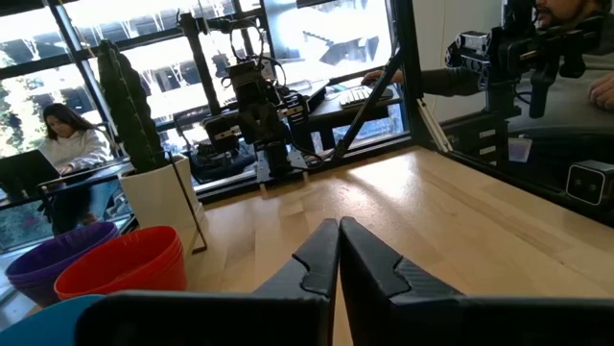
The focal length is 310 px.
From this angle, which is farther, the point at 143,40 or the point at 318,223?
the point at 143,40

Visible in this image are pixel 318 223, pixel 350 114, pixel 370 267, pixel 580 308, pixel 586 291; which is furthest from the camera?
pixel 350 114

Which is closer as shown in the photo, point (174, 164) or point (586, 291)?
point (586, 291)

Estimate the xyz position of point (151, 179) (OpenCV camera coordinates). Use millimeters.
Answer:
(-290, 5, 565)

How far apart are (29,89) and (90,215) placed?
1754 mm

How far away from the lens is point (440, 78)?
2.669 feet

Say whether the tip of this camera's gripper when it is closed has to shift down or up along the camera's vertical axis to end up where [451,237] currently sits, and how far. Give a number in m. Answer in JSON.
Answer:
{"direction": "down", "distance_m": 0.063}

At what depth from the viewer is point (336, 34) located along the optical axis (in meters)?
3.237

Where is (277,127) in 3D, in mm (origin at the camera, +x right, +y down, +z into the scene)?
(-60, -92, 583)

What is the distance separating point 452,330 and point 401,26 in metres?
0.796

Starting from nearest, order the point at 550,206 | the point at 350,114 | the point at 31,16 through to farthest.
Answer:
the point at 550,206 → the point at 350,114 → the point at 31,16

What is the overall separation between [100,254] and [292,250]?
0.821ft

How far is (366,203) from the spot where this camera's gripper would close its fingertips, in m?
0.471

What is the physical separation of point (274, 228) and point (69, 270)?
0.306 metres

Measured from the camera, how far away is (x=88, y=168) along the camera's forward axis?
2060 millimetres

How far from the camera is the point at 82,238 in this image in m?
0.434

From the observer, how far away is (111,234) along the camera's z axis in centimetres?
41.5

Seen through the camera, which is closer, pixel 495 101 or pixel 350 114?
pixel 495 101

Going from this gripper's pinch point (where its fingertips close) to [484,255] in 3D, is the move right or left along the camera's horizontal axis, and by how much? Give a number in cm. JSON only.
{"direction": "right", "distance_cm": 19.8}

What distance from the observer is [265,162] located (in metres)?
0.860

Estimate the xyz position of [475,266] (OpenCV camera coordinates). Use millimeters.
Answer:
(190, 103, 353)

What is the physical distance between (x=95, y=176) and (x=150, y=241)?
1.830 m

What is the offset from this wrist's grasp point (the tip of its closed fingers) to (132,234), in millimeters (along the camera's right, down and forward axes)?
(-229, 52, 272)

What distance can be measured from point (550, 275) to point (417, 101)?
53.6 centimetres

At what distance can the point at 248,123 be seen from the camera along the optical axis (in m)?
0.575

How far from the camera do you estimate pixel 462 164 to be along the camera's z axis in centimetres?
63.3

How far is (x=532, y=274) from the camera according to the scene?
32.2 cm
